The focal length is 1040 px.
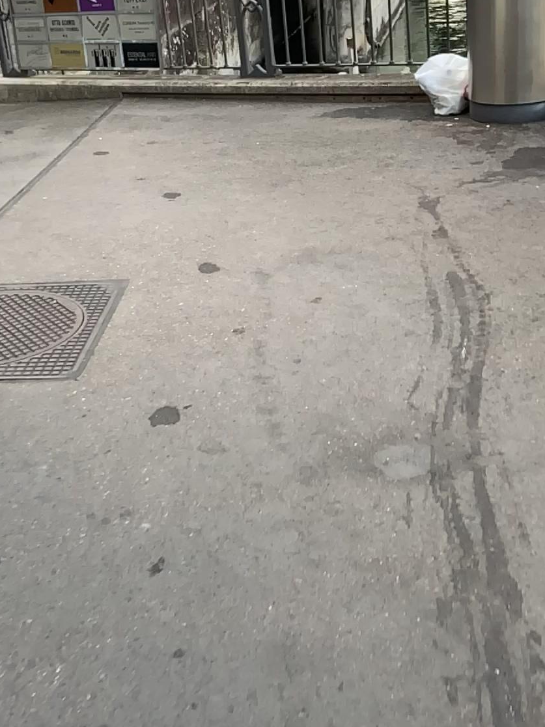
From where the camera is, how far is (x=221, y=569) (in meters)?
2.26

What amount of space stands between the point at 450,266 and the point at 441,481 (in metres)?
1.39

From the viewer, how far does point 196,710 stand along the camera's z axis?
1893mm

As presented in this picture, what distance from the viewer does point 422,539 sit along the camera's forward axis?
90.5 inches

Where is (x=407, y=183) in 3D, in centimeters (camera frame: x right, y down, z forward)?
(61, -81, 471)

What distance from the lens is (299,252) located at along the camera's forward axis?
3.99 metres

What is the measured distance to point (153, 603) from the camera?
85.3 inches

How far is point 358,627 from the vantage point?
2.07m

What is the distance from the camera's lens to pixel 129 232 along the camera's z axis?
4.36m

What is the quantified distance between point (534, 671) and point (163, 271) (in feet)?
7.70

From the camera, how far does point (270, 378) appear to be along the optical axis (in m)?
3.04

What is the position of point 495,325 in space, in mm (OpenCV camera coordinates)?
(680, -119, 3232)

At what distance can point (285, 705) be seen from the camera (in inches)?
74.6

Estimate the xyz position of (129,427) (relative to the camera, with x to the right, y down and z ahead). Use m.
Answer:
(-0.39, 0.18, 2.84)
